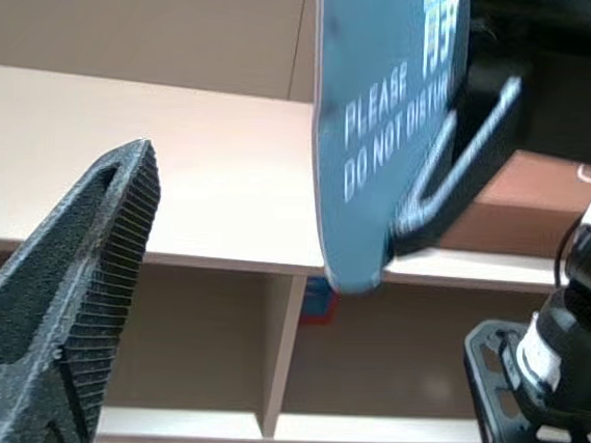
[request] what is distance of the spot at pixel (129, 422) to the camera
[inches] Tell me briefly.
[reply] The camera is separated from the spot at pixel (129, 422) by 42.6 inches.
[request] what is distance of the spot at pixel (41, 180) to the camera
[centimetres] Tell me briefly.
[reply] From where the picture was taken, the spot at pixel (41, 180) is about 95.1 centimetres away.
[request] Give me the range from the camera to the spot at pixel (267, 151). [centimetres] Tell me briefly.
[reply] Looking through the camera, the spot at pixel (267, 151) is about 113.2 centimetres away.
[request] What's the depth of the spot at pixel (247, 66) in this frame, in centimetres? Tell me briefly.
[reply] Measured from the camera, the spot at pixel (247, 66) is 124.3 centimetres away.
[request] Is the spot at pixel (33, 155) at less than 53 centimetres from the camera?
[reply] No.
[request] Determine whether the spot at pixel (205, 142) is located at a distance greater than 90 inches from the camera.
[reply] No.
